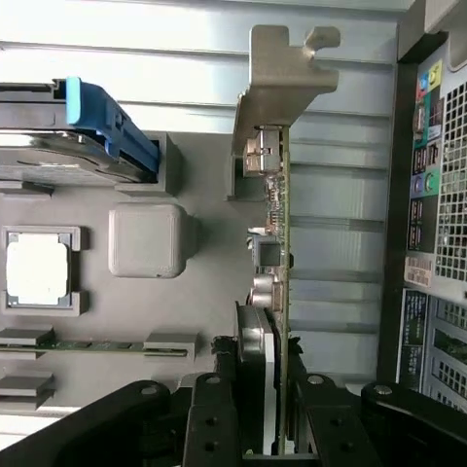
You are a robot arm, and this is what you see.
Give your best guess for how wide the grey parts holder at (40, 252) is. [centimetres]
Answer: about 4.7 cm
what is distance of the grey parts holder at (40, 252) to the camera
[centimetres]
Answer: about 26.9 cm
